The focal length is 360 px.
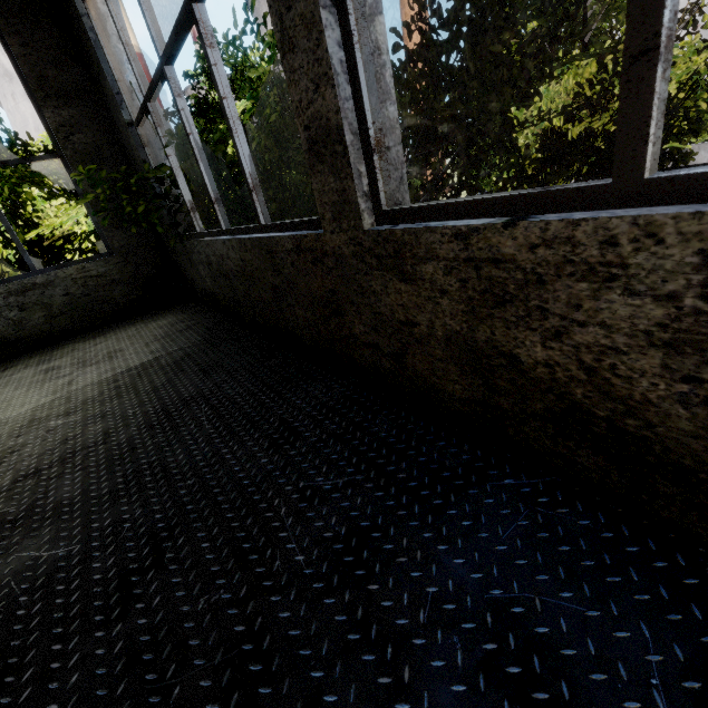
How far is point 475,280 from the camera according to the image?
48.2 inches

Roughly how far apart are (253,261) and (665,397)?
8.58 feet

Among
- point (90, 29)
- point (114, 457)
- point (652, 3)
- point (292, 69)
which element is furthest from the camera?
point (90, 29)

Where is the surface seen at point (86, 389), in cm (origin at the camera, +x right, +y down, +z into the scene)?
(-238, 32, 317)

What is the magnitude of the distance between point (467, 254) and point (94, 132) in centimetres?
585

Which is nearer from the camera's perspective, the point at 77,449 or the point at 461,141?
the point at 77,449

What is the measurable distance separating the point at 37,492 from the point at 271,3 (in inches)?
103

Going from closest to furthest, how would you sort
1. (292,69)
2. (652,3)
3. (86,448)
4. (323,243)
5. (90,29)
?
(652,3) < (292,69) < (323,243) < (86,448) < (90,29)

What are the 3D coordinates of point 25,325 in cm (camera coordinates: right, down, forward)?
(-442, -39, 479)

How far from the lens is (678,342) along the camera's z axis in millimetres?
843

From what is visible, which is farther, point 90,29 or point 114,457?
point 90,29

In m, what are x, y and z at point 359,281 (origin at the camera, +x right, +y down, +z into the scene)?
(0.03, -0.36, 1.78)

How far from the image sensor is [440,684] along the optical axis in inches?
34.2

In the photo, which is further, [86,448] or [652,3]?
[86,448]

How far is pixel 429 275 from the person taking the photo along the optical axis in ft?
4.54

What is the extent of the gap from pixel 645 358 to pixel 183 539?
1.69 metres

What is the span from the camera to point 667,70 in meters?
0.76

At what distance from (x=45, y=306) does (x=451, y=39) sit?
6221 mm

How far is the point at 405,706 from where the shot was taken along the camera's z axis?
0.85 m

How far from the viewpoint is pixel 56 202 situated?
27.5ft

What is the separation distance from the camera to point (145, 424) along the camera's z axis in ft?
7.75

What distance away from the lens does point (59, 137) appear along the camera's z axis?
15.0 feet

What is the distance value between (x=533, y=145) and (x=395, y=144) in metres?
6.11
